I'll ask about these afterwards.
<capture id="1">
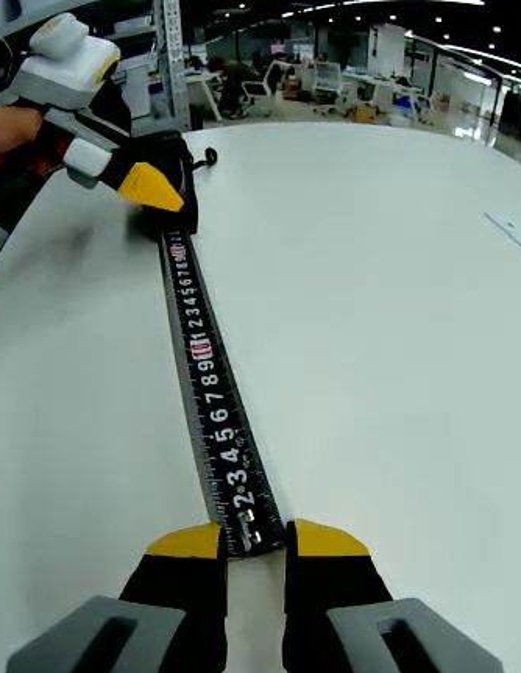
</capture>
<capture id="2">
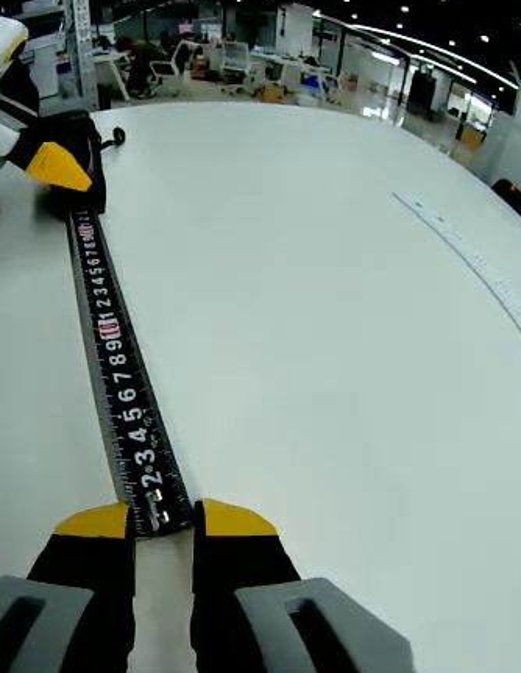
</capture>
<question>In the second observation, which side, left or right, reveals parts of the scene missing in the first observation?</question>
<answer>Right</answer>
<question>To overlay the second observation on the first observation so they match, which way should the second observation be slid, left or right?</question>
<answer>Right</answer>
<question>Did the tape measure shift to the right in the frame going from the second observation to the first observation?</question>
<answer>Yes</answer>
